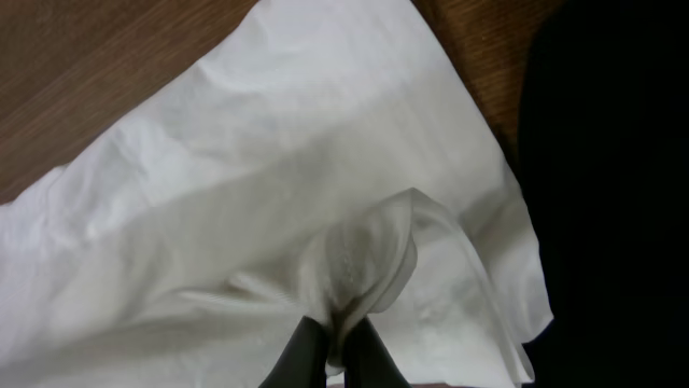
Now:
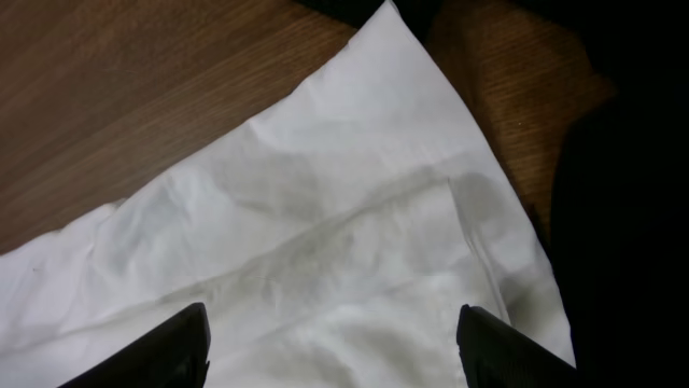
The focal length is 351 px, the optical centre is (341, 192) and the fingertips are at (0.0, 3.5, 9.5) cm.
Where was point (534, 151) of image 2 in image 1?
[500, 67]
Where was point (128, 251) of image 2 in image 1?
[85, 215]
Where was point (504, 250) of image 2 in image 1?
[473, 174]
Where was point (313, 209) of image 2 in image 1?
[272, 148]
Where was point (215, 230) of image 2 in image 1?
[173, 182]
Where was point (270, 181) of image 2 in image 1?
[225, 125]
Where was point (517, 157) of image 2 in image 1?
[482, 75]
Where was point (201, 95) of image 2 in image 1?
[145, 40]
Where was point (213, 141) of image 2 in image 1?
[161, 88]
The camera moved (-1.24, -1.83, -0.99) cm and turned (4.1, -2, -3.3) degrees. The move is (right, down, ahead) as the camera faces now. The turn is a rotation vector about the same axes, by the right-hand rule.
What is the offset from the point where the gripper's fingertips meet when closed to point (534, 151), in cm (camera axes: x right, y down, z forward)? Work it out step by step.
In image 1: (500, 67)
Lens distortion: small
With the camera's turn undone = (500, 67) rotated by (-4.1, 2, 3.3) degrees = (518, 102)
Parallax in y = 102 - 151 = -49 px
Pixels from centre = 102 - 192 = -90 px
Depth = (focal length × move down - pixels from centre × move ahead) / parallax = (351 × (-1.83) - (-90) × (-0.99)) / (-49) = (-642.33 - 89.1) / (-49) = -731.43 / (-49) = 14.9 cm
Right of the camera = (x - centre x) × depth / focal length = (534 - 341) × 14.9 / 351 = 8.2 cm
Down from the camera = (y - centre y) × depth / focal length = (151 - 192) × 14.9 / 351 = -1.7 cm
Offset = (right, down, depth) - fingertips = (8.2, -1.7, 14.9) - (0.0, 3.5, 9.5) = (8.2, -5.2, 5.4) cm
Between the fingers? no
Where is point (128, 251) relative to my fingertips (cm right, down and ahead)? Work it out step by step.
In image 1: (85, 215)
Lens distortion: small
With the camera's turn undone = (85, 215) rotated by (-4.1, 2, 3.3) degrees = (100, 225)
Parallax in x = 100 - 128 = -28 px
Pixels from centre = 100 - 341 = -241 px
Depth = (focal length × move right - pixels from centre × move ahead) / parallax = (351 × (-1.24) - (-241) × (-0.99)) / (-28) = (-435.24 - 238.59) / (-28) = -673.83 / (-28) = 24.1 cm
Right of the camera ≈ -14.8 cm
Down from the camera ≈ 4.1 cm
Offset = (right, down, depth) - fingertips = (-14.8, 4.1, 24.1) - (0.0, 3.5, 9.5) = (-14.8, 0.6, 14.6) cm
Between the fingers? no
